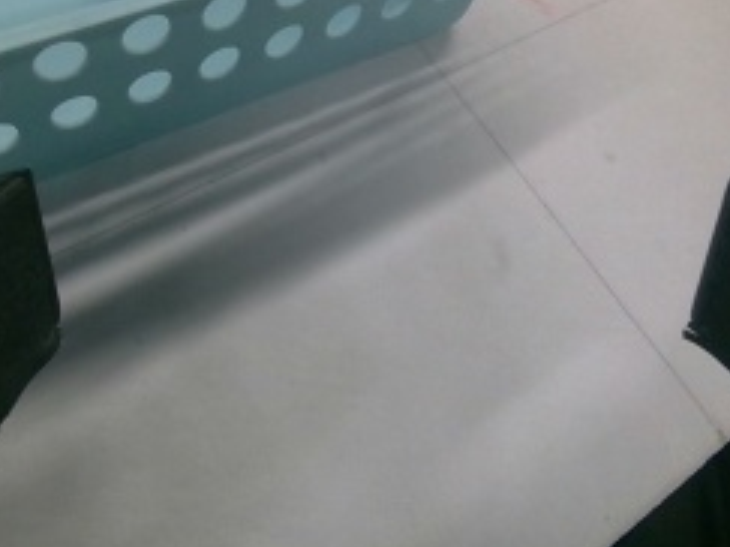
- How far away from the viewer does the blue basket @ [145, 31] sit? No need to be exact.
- 11 cm or so.
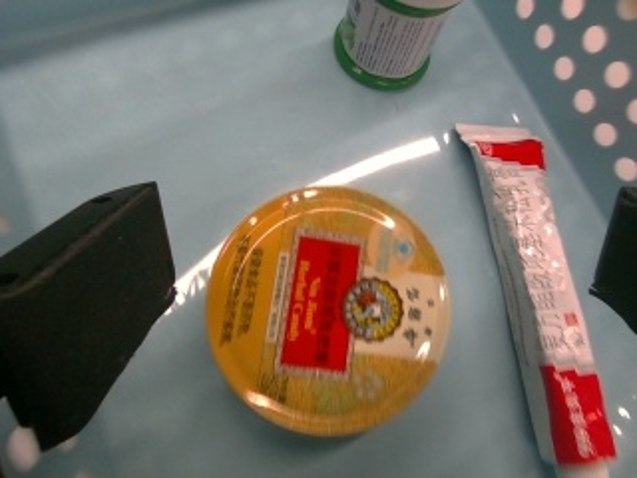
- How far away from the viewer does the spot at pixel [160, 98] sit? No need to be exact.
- 16 cm or so.
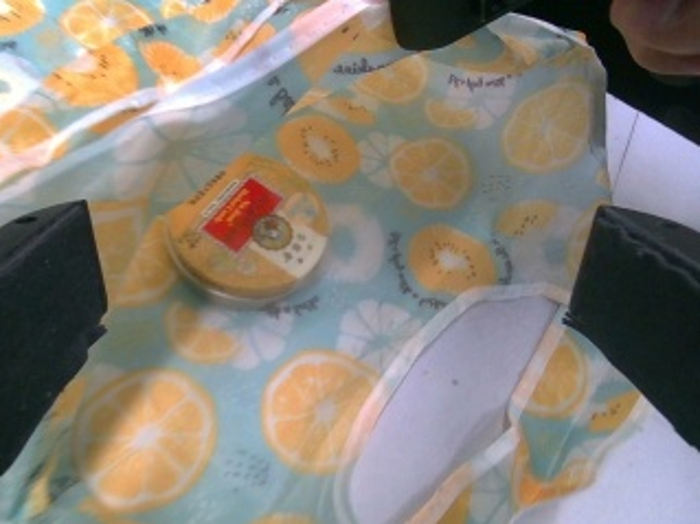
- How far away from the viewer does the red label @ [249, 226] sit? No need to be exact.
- 20 cm or so.
